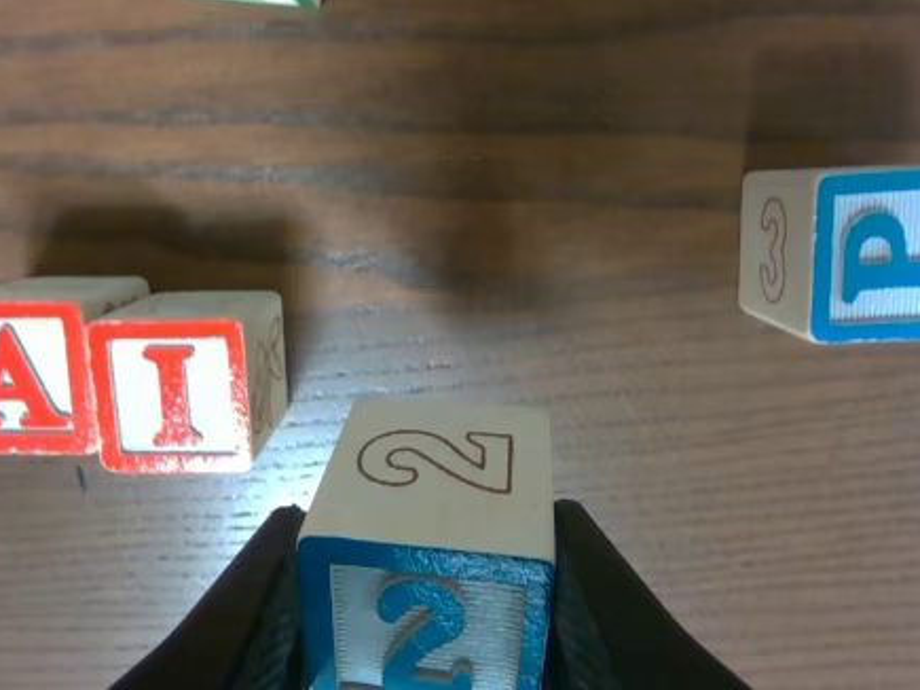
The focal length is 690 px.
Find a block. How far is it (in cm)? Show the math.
Pixel: (426, 545)
Edge pixels: (299, 545), (553, 545)
Size in the image = 553 − 299 = 254 px
True size ≈ 2.9 cm
Distance from the camera = focal length × true size / size in the image = 690 × 2.9 / 254 = 7.9 cm
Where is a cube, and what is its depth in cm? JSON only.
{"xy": [187, 348], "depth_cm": 12.6}
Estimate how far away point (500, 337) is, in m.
0.15
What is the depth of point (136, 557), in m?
0.17
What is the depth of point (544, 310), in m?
0.15
